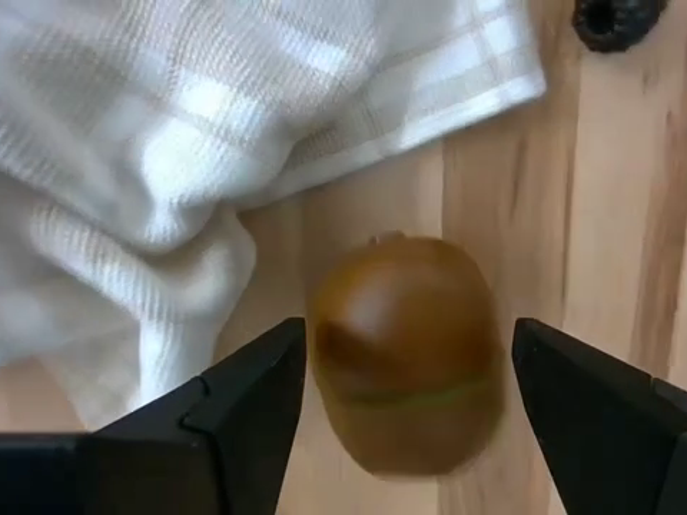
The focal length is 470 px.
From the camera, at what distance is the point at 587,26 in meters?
0.126

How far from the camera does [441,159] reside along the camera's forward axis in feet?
0.461

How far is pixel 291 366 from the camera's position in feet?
0.296

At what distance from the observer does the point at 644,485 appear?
0.199ft

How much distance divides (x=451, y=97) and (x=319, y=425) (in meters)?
0.112

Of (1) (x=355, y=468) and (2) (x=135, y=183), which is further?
(1) (x=355, y=468)

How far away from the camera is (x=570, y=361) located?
79mm

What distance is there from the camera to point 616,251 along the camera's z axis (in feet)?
0.496

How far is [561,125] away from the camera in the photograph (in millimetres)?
141

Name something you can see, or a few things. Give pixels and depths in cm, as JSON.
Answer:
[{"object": "brown kiwi-like toy ball", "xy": [404, 374], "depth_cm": 11.7}]

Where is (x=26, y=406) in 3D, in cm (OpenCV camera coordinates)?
(-10.3, 4.9, 15.7)

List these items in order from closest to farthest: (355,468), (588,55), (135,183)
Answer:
(135,183), (588,55), (355,468)

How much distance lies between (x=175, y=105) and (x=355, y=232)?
6.3cm

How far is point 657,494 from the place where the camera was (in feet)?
0.192

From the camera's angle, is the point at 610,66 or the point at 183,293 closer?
the point at 183,293

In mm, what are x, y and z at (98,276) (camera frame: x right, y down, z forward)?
(-54, 4, 105)

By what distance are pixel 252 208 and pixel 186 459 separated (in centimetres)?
9.2

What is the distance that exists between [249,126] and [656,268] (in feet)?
0.468
